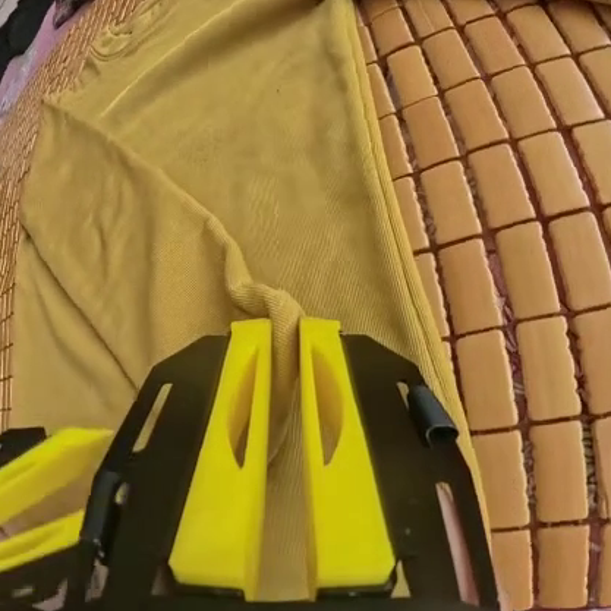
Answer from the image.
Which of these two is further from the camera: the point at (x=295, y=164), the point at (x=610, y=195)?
The point at (x=295, y=164).

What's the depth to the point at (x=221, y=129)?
27.2 cm.

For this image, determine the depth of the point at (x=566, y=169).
15.3 cm.

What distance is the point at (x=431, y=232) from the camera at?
18.3 cm.

